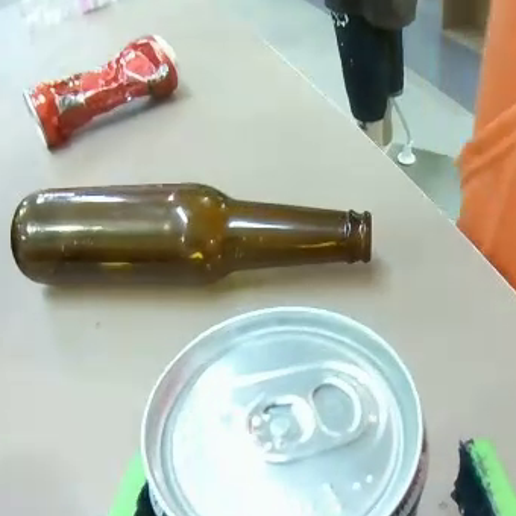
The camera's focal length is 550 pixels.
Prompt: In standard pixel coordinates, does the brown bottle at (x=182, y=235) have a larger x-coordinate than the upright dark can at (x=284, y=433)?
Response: no

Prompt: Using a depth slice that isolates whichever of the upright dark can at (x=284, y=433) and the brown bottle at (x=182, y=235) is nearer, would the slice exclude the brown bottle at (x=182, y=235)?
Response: yes

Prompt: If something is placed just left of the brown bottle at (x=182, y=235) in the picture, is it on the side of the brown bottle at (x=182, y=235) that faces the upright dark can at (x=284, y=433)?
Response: no

